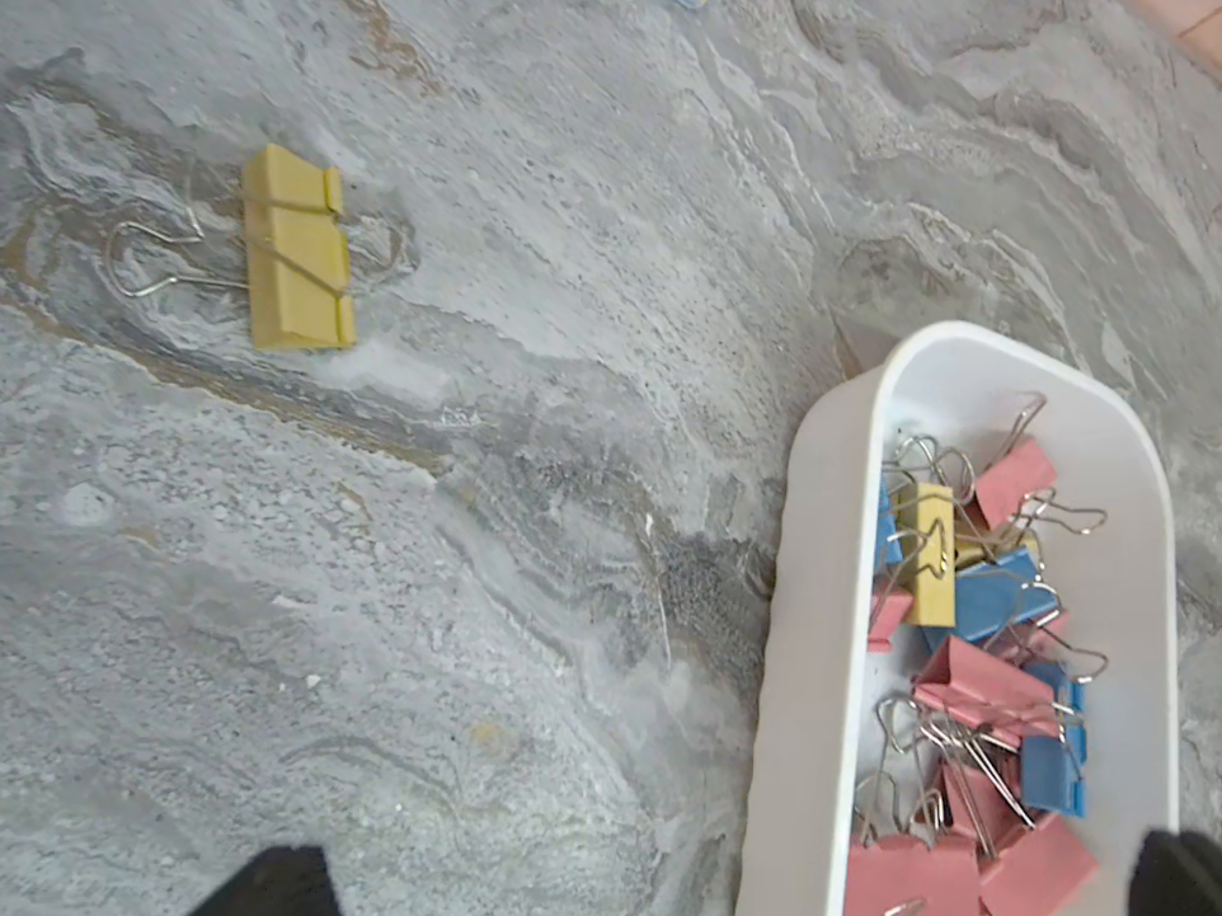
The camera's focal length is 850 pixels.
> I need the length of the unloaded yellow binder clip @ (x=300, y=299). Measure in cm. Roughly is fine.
The true length of the unloaded yellow binder clip @ (x=300, y=299), not its pixel size, is 5 centimetres.
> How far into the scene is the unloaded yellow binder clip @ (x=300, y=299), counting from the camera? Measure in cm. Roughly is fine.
From the viewpoint of this photo, the unloaded yellow binder clip @ (x=300, y=299) is 23 centimetres away.
